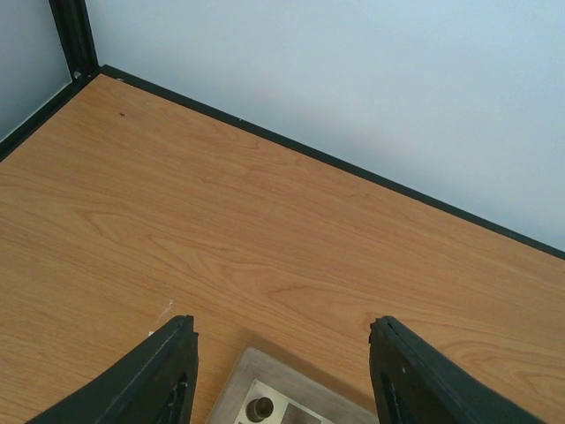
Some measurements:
- Find the distance between the point at column 192, row 187 and the camera. (Unit: centimetres) Just the number.
= 40.3
- In the actual world, the point at column 346, row 251 is how far from the point at column 144, row 323? (Unit: centimetres) Just the number.
= 23.0
- What distance separates the point at column 192, row 187 from the point at column 127, row 153? (Unit: centimetres) Just the number.
= 8.9
- what is distance of the point at column 144, row 323 to the camera
(Unit: centimetres) Just the number.
= 30.9
